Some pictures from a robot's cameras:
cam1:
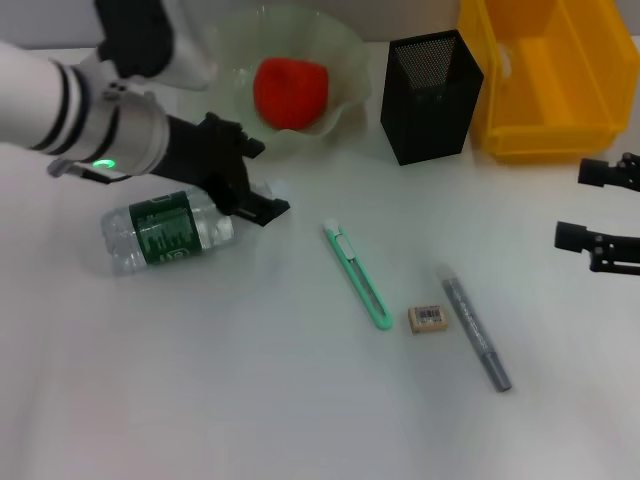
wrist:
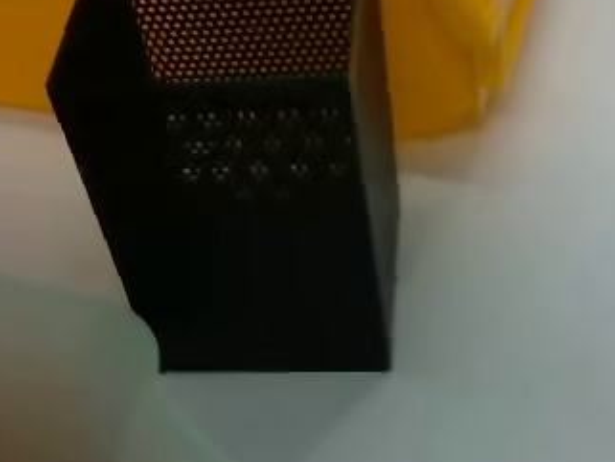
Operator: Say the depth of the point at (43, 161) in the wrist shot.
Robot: roughly 0.424 m
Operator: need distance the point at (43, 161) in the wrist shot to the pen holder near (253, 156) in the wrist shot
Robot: roughly 0.166 m
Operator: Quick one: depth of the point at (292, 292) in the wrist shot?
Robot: roughly 0.317 m
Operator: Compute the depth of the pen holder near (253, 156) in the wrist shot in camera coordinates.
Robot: roughly 0.281 m
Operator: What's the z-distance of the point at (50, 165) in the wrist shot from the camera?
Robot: roughly 0.422 m
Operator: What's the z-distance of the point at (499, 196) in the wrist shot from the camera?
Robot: roughly 0.381 m
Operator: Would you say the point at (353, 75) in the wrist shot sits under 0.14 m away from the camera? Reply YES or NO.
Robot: NO
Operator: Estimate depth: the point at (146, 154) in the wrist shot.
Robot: roughly 0.282 m
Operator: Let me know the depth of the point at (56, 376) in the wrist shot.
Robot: roughly 0.300 m
